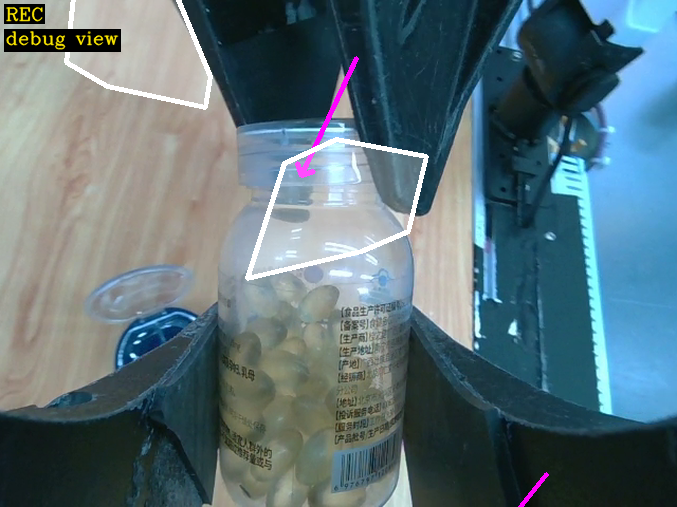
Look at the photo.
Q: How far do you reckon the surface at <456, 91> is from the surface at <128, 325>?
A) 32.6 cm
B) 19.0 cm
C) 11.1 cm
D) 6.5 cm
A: A
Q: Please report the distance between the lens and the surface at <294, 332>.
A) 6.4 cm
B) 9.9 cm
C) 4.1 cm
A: B
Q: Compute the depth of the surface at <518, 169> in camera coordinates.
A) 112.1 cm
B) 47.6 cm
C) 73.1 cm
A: B
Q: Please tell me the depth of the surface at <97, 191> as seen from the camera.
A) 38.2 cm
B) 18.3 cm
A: A
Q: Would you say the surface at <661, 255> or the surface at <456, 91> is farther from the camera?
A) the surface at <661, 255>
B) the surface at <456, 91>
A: A
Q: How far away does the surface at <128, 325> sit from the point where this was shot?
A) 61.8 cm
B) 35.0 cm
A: B
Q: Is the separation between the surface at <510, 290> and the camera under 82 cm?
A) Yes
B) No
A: A
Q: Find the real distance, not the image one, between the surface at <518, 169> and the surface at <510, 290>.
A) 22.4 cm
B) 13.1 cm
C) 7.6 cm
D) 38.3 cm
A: B
